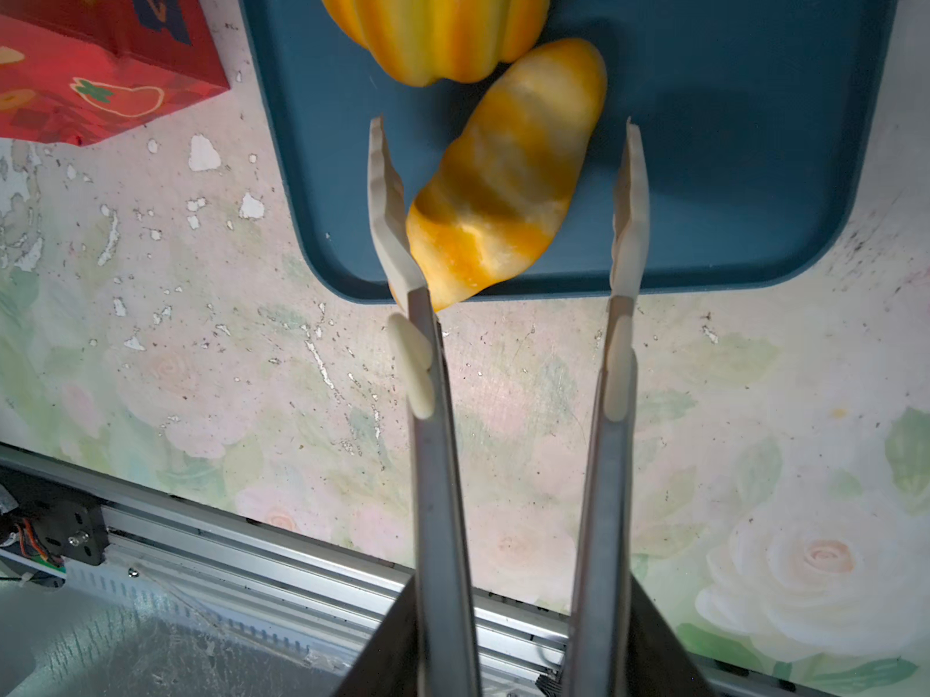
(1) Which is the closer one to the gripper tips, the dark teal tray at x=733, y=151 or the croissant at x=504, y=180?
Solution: the croissant
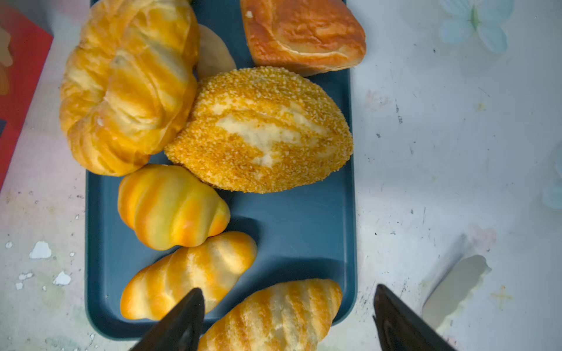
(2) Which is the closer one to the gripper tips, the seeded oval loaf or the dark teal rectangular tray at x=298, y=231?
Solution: the seeded oval loaf
